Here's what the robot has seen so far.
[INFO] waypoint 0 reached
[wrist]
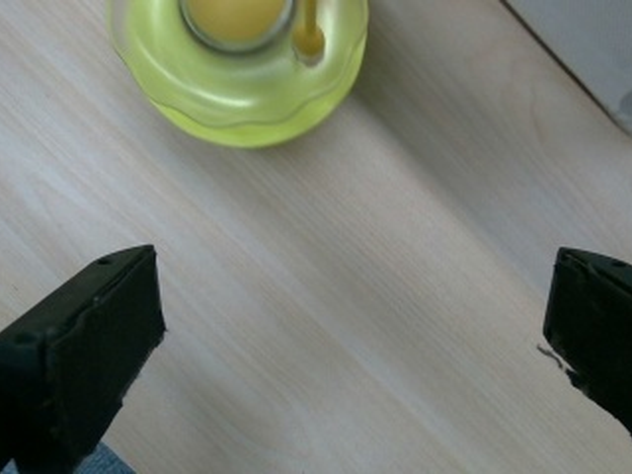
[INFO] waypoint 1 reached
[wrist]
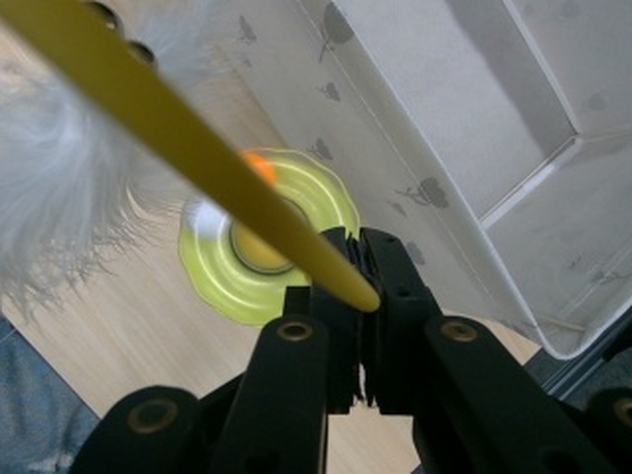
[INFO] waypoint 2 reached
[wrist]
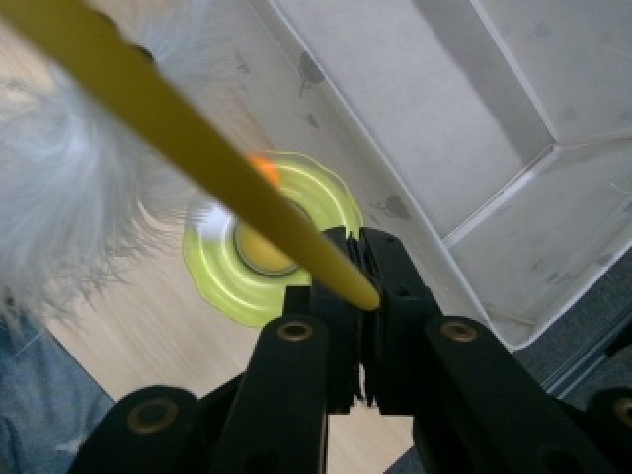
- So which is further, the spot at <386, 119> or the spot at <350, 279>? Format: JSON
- {"answer": "spot at <386, 119>"}
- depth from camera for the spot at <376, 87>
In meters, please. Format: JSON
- {"answer_m": 0.446}
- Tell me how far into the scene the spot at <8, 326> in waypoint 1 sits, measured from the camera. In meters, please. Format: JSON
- {"answer_m": 0.378}
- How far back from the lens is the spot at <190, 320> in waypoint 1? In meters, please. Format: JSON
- {"answer_m": 0.376}
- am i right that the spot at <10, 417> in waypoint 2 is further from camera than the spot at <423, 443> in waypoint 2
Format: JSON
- {"answer": true}
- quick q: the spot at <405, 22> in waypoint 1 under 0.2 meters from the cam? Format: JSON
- {"answer": false}
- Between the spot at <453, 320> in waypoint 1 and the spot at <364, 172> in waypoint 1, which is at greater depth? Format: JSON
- {"answer": "spot at <364, 172> in waypoint 1"}
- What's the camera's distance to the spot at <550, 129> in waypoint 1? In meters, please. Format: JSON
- {"answer_m": 0.453}
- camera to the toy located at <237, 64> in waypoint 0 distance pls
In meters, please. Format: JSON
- {"answer_m": 0.140}
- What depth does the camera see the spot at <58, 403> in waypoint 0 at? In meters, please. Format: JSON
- {"answer_m": 0.061}
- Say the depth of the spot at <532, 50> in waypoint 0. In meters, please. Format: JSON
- {"answer_m": 0.197}
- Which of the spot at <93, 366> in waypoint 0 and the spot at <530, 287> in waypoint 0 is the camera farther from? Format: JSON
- {"answer": "spot at <530, 287> in waypoint 0"}
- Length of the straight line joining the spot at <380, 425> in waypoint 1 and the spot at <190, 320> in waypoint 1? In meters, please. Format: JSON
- {"answer_m": 0.214}
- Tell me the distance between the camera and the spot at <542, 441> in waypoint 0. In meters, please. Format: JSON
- {"answer_m": 0.205}
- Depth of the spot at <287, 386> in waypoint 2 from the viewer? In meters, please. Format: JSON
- {"answer_m": 0.061}
